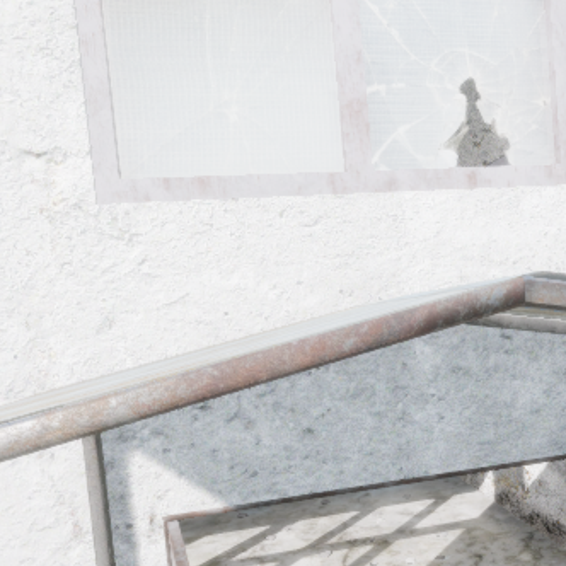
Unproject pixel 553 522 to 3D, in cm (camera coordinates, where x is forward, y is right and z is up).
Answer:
(633, 346, -307)

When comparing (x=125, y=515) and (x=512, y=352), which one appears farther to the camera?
(x=512, y=352)

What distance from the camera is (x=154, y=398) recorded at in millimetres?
1280

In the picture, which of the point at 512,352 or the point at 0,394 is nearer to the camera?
the point at 0,394

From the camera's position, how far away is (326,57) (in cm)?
834

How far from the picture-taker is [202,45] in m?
7.89

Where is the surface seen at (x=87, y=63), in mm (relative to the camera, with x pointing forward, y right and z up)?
(2933, -923, 1042)

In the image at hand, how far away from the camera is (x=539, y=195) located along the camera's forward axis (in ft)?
10.0

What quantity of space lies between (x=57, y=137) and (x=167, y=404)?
2008 millimetres

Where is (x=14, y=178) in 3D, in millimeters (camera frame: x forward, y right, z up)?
(2823, -1241, 471)

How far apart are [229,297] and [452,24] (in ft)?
21.0

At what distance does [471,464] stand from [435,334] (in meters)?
0.77

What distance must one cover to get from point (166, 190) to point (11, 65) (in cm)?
87

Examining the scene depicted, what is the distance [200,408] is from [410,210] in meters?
1.53

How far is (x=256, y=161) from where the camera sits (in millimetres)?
13260

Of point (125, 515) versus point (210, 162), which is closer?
point (125, 515)

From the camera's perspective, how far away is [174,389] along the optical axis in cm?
129

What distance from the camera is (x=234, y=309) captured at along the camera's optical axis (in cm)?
286

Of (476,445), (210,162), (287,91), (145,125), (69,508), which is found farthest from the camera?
(210,162)

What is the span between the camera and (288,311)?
113 inches

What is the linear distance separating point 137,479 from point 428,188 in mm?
2177

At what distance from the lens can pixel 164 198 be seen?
2909 millimetres

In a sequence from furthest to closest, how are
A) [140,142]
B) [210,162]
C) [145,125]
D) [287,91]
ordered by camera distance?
[210,162], [140,142], [145,125], [287,91]
